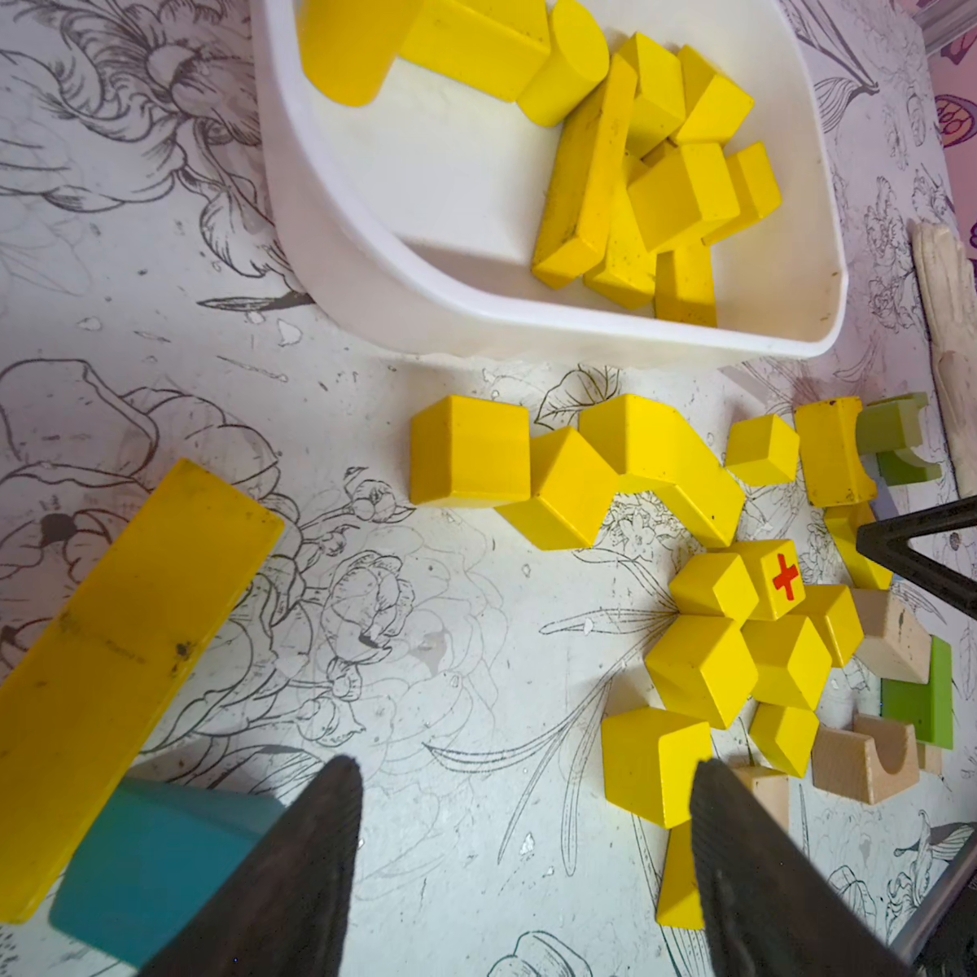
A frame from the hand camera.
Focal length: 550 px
**How far laterally do the gripper fingers have to travel to be aligned with the long yellow plank at pixel (72, 685)? Use m. Leave out the unit. Count left as positive.**
0.099

**how far do the fingers have to go forward to get to the long yellow plank at pixel (72, 685)
Use m. Leave out the unit.**
0.025

**What forward distance along the gripper's axis separates the fingertips from the teal block at pixel (157, 845)? Use m. Leave out the unit.**
0.013

**How far is the teal block at pixel (157, 845) from the tool's pointing line, up or down, in the wrist camera image? Use m. Leave out the unit. Count down as positive.**
0.037

**Is the target, the teal block at pixel (157, 845), left or right of where the fingers are?**
left

